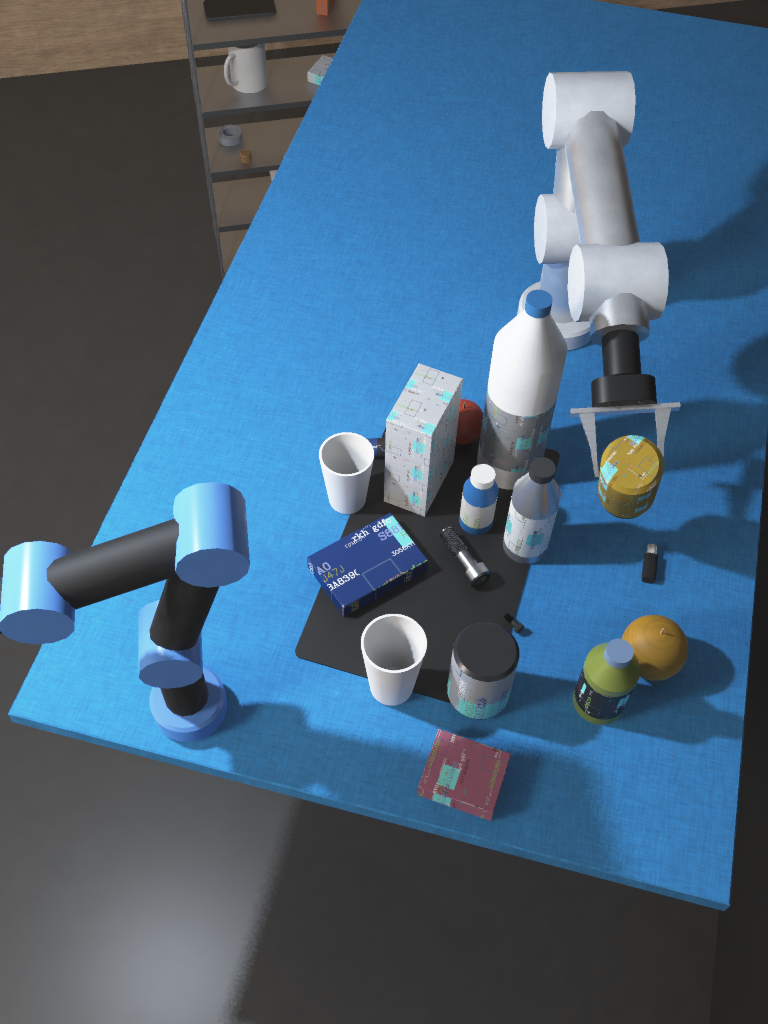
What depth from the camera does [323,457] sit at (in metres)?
1.385

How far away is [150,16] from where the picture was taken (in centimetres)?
334.1

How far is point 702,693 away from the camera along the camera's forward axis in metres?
1.303

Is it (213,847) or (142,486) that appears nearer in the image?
(142,486)

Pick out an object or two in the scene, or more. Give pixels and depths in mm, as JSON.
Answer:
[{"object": "can", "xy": [482, 670], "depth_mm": 1191}, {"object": "bottle", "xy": [606, 682], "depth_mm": 1202}]

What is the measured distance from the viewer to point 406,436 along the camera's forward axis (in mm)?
1317

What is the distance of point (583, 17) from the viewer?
210.9 cm

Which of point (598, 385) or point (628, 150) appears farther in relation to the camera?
point (628, 150)

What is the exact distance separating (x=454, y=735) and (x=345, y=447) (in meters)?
0.400

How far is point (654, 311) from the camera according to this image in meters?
1.311

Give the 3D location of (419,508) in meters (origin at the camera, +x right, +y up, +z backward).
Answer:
(0.047, 0.005, -1.427)

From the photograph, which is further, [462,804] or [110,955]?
[110,955]

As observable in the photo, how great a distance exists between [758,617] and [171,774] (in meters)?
1.226

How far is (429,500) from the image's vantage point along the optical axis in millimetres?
1427

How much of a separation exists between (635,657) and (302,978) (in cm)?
106.1

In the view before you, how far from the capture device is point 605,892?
2.023 meters

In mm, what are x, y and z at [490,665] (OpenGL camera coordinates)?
(117, -169, -1194)

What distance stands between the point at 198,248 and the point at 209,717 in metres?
2.016
